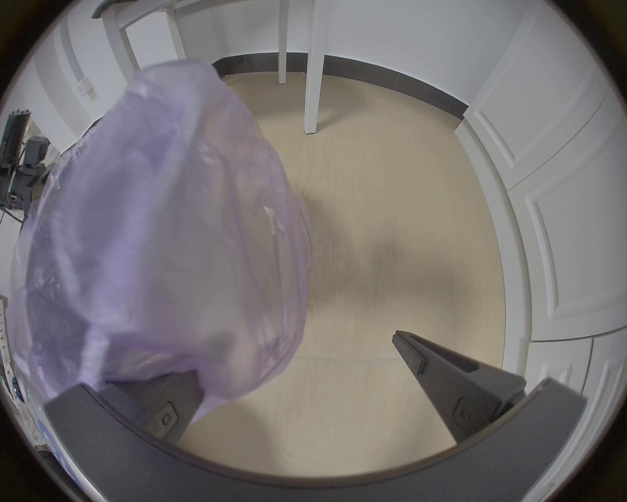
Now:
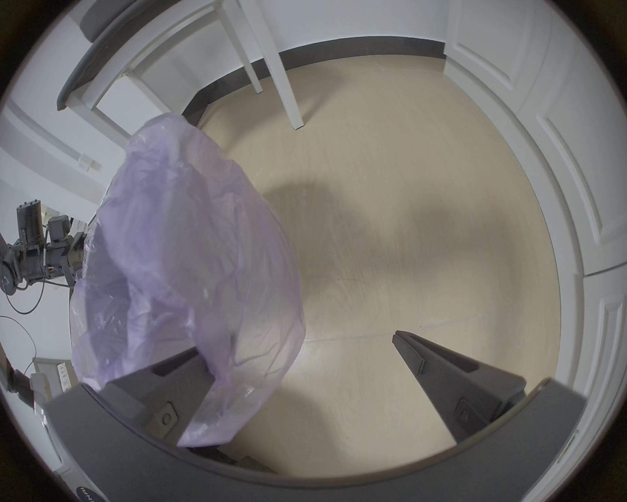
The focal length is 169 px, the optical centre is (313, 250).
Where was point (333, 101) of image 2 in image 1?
[350, 121]
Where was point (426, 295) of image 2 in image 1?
[389, 330]
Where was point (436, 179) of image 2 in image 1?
[421, 226]
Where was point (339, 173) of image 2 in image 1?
[337, 192]
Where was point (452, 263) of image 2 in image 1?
[417, 305]
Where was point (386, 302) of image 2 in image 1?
[351, 329]
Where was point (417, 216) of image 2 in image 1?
[397, 255]
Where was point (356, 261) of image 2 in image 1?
[332, 283]
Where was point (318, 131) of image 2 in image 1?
[327, 144]
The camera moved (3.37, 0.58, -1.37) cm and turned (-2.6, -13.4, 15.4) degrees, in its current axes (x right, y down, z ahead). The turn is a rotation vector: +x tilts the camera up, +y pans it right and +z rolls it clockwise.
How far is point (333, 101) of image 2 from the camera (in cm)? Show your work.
Match in image 1: (350, 121)
Lens distortion: too large to triangulate
Depth ≈ 39.1 cm
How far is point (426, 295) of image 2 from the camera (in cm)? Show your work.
Match in image 1: (389, 330)
Lens distortion: too large to triangulate
Depth ≈ 23.7 cm
